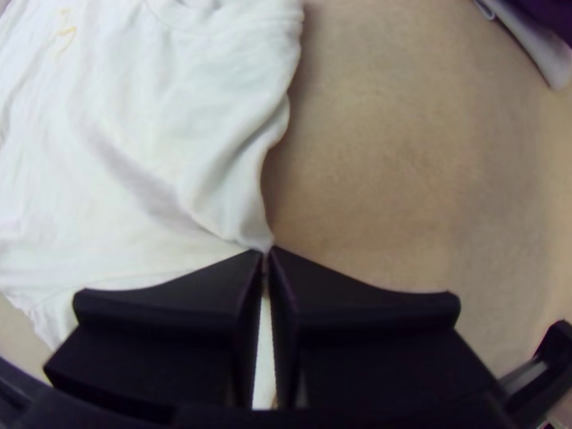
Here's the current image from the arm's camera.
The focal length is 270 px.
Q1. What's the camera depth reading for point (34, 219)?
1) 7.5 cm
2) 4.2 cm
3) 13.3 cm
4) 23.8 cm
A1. 3) 13.3 cm

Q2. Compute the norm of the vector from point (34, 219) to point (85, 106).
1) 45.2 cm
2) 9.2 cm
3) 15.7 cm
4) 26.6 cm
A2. 2) 9.2 cm

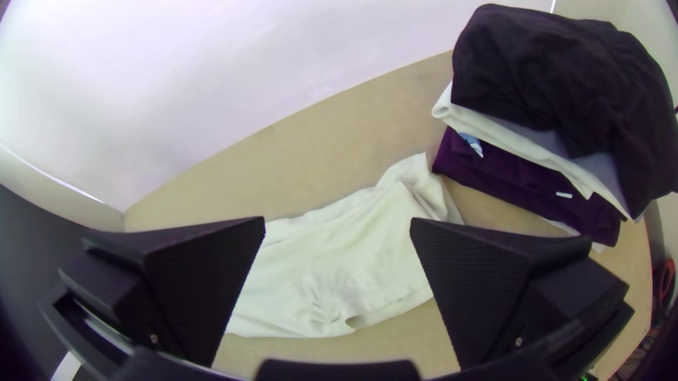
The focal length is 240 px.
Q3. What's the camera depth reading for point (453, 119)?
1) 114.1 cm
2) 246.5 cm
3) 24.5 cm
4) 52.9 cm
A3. 3) 24.5 cm

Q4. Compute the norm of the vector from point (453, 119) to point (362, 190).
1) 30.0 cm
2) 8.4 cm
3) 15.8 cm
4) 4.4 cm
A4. 3) 15.8 cm

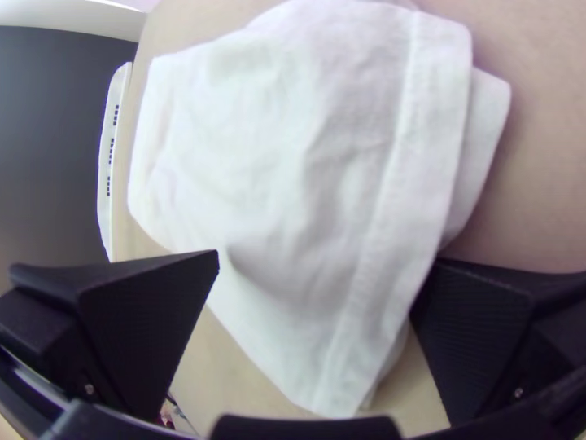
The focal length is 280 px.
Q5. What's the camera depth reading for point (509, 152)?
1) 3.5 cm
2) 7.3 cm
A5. 2) 7.3 cm

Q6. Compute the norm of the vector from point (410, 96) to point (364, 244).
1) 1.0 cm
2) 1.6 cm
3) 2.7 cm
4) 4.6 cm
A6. 4) 4.6 cm

